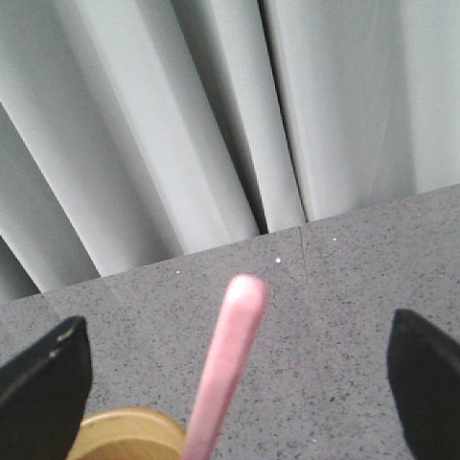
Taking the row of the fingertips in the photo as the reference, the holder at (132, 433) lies below it.
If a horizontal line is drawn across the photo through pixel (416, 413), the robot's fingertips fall above it.
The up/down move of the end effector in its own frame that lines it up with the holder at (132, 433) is 67 mm down.
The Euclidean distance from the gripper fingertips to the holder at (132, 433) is 89 mm.
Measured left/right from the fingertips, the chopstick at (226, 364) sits 5 mm to the left.
